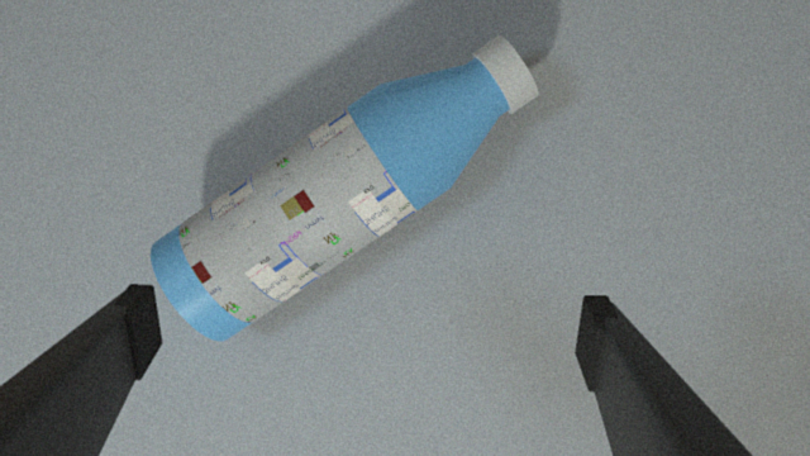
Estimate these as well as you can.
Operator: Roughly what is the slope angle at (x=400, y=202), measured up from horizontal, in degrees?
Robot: 64
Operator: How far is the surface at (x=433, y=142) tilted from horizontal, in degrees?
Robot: 39
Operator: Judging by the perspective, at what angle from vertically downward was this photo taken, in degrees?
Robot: 15
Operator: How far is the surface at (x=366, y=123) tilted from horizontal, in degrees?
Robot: 16
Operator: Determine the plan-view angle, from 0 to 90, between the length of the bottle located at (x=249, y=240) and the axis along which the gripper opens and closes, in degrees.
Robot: 34
